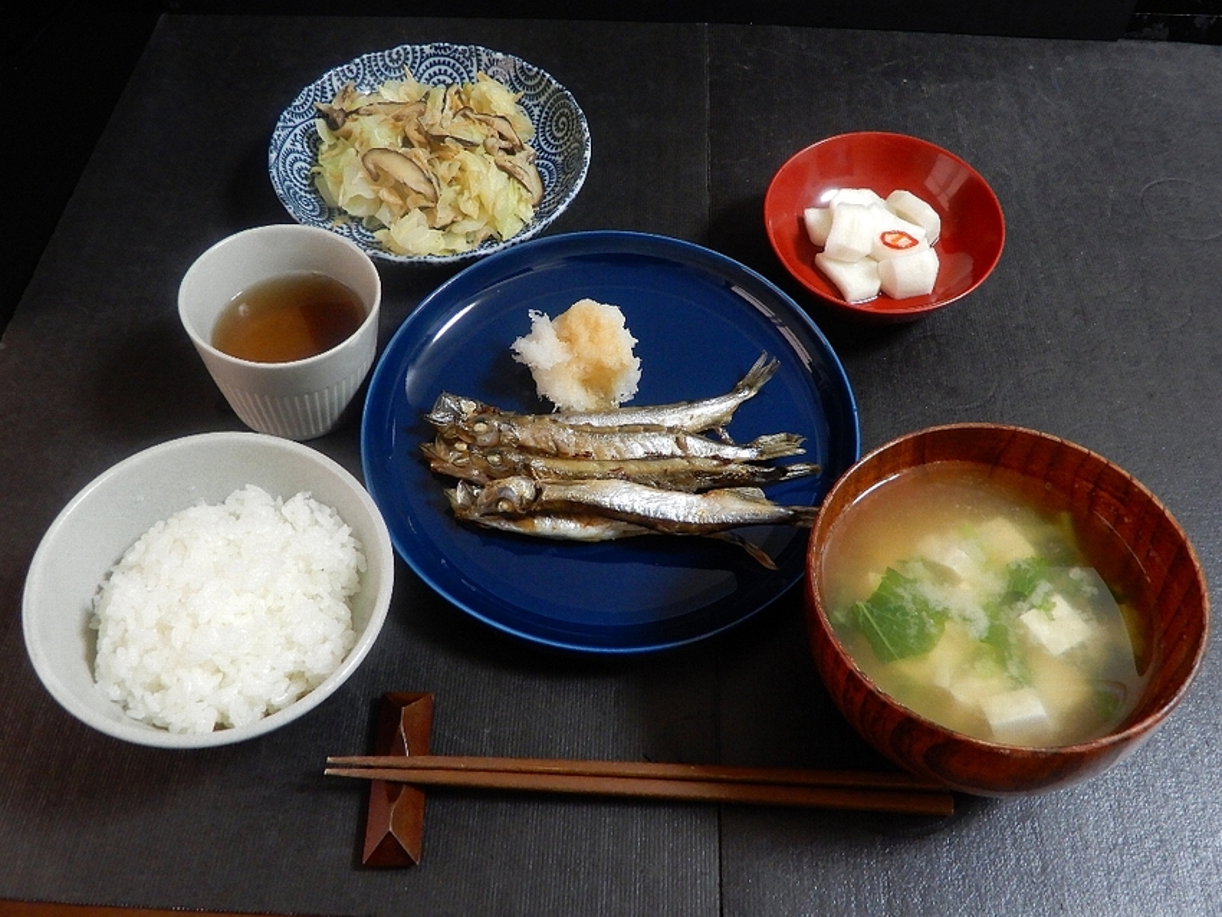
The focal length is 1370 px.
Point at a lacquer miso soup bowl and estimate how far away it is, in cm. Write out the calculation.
Location: (1001, 608)
Edge pixels: (811, 539), (1193, 674)
Apparent span = √((1193 - 811)² + (674 - 539)²) = 405 px
Actual span ≈ 13.4 cm
Depth = focal length · actual span / apparent span = 1370 · 13.4 / 405 = 45.3 cm
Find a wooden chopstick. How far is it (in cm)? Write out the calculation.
Location: (662, 781)
Edge pixels: (329, 763), (951, 798)
Apparent span = √((951 - 329)² + (798 - 763)²) = 623 px
Actual span ≈ 20.9 cm
Depth = focal length · actual span / apparent span = 1370 · 20.9 / 623 = 46.0 cm
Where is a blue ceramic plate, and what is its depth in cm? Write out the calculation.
Location: (676, 365)
Edge pixels: (370, 490), (844, 378)
Apparent span = √((844 - 370)² + (490 - 378)²) = 487 px
Actual span ≈ 19.5 cm
Depth = focal length · actual span / apparent span = 1370 · 19.5 / 487 = 54.9 cm
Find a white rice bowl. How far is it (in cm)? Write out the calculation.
Location: (229, 623)
Edge pixels: (30, 654), (384, 528)
Apparent span = √((384 - 30)² + (654 - 528)²) = 376 px
Actual span ≈ 12.8 cm
Depth = focal length · actual span / apparent span = 1370 · 12.8 / 376 = 46.6 cm
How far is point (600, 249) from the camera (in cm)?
58.9
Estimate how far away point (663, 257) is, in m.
0.589
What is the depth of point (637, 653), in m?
0.480
